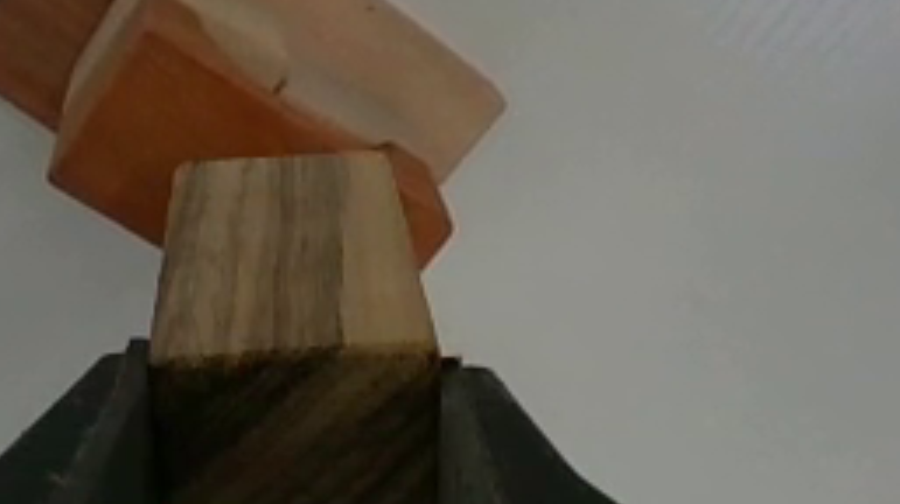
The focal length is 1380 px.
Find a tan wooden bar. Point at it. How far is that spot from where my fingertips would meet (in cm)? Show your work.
Where the fingertips would meet: pixel (301, 386), depth: about 14.9 cm
Tan wooden bar: pixel (292, 386), depth: about 13.8 cm
Ahead = object depth - fingertip depth = 13.8 - 14.9 = -1.1 cm
Right of the fingertips: about 0.0 cm
Down from the fingertips: about -0.1 cm
Straight-line distance = sqrt(ahead^2 + right^2 + down^2) = sqrt((-1.1)^2 + 0.0^2 + (-0.1)^2) = 1.1 cm
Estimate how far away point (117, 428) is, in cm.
11.7
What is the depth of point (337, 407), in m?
0.139
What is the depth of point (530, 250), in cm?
30.9
